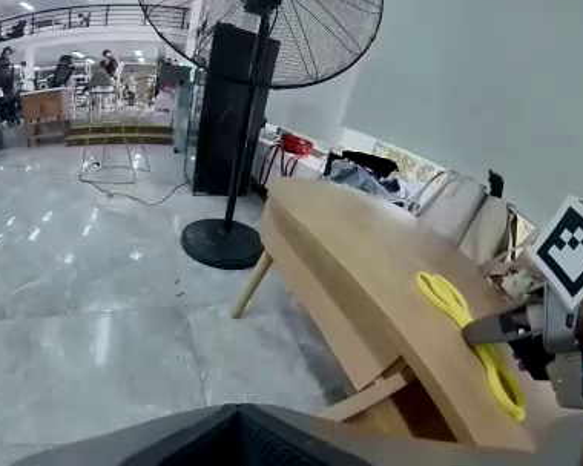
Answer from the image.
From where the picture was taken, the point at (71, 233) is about 81.5 centimetres away.
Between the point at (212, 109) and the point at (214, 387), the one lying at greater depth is the point at (212, 109).
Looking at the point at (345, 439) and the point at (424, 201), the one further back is the point at (424, 201).
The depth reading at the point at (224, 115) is 139.5 centimetres.
